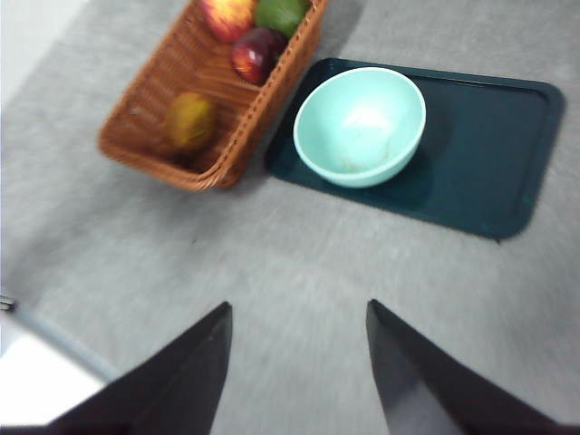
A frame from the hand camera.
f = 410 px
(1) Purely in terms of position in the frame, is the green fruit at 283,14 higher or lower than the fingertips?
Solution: higher
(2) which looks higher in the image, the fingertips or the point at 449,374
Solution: the fingertips
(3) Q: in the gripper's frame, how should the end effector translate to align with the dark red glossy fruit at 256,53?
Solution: left by 4.5 cm; up by 7.6 cm
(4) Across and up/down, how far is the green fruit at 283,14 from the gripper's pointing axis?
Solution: left by 1.6 cm; up by 11.8 cm
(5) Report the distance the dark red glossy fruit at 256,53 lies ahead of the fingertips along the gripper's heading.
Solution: 37.7 cm
